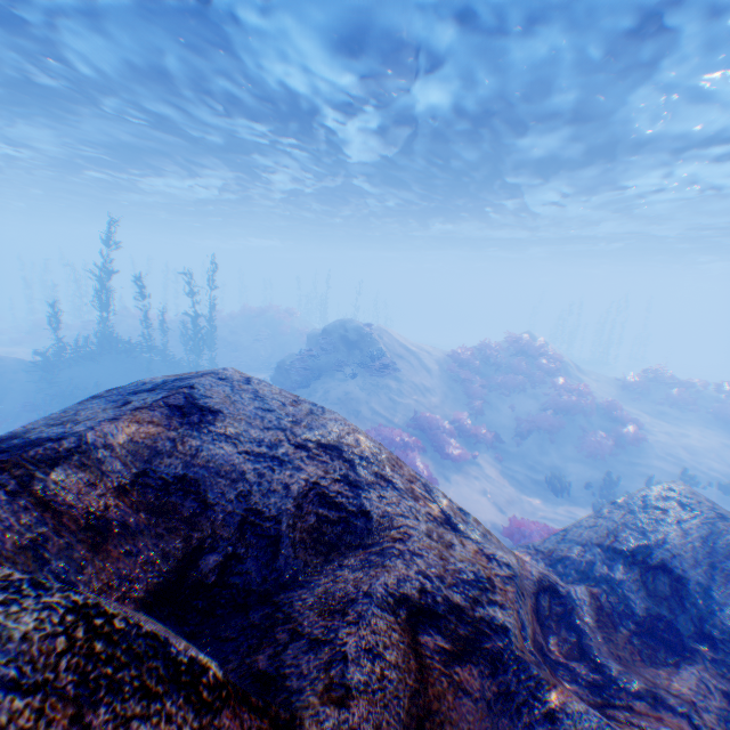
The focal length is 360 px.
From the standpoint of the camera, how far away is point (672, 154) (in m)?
15.0

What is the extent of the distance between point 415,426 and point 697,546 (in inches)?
424

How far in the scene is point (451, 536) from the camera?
111 inches

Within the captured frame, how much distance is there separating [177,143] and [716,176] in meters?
25.6

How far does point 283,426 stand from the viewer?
9.73 feet

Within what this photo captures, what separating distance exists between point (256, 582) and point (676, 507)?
6206 mm

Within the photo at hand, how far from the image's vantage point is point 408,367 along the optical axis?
60.5 ft

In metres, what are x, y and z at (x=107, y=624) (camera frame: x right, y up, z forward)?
(-0.78, -0.78, 1.10)

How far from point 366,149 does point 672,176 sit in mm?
14503

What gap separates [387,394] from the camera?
54.5ft

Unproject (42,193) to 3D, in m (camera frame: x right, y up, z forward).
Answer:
(-28.39, 15.12, 32.16)

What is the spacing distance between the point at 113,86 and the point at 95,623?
17.9 m

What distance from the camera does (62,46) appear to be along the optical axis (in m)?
10.9

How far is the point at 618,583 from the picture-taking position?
4.43 m

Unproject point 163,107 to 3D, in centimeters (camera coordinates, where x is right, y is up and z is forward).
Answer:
(-788, 1006, 1428)

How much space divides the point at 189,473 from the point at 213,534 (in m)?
0.41

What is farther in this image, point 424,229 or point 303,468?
point 424,229

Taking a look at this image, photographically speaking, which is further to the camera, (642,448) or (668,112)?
(642,448)

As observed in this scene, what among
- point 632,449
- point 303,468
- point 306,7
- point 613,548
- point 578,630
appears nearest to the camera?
point 303,468

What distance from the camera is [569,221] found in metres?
27.8

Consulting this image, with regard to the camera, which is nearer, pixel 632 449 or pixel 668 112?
pixel 668 112

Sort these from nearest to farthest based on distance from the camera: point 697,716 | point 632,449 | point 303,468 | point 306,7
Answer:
point 303,468
point 697,716
point 306,7
point 632,449

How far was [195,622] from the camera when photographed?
6.51ft
